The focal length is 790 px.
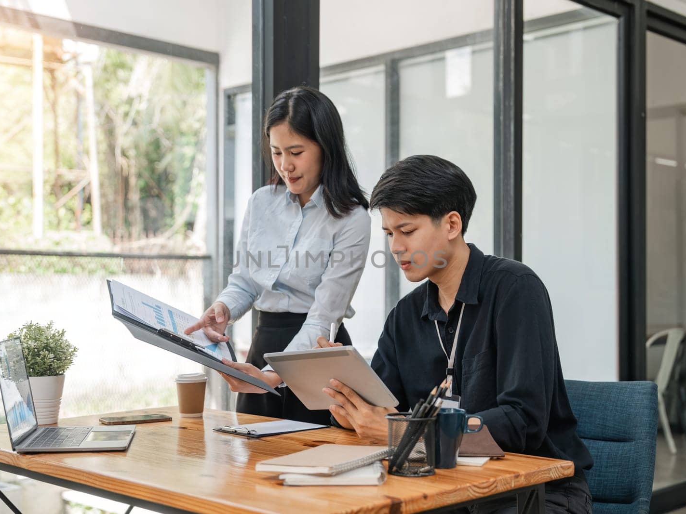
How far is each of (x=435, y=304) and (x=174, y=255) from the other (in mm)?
831

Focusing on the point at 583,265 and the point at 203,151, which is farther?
the point at 583,265

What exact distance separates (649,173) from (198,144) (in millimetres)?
2476

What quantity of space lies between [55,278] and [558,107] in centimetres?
232

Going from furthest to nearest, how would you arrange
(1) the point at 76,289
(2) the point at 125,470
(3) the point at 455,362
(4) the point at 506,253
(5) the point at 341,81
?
1. (4) the point at 506,253
2. (5) the point at 341,81
3. (1) the point at 76,289
4. (3) the point at 455,362
5. (2) the point at 125,470

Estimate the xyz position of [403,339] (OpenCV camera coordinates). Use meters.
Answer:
(0.14, 0.20, 1.87)

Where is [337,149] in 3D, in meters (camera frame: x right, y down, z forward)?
(-0.02, -0.30, 2.18)

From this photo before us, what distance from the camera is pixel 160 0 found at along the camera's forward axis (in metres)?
2.25

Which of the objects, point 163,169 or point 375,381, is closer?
point 375,381

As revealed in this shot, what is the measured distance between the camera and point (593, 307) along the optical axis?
11.8 ft

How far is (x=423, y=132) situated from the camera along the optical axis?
2.98 metres

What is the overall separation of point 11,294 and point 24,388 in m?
0.43

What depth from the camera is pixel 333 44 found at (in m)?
2.64

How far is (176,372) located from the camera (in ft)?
7.58

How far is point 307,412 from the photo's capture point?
2157 millimetres

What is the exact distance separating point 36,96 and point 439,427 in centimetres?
137

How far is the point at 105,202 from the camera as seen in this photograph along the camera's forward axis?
82.6 inches

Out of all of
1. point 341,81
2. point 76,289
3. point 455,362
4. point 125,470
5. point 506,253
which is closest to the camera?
point 125,470

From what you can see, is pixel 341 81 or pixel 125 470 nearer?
pixel 125 470

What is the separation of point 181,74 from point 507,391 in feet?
4.34

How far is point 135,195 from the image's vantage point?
7.04 feet

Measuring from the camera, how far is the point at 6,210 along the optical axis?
1.96 metres

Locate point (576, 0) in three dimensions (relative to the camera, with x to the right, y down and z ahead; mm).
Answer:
(1024, -1123, 3475)
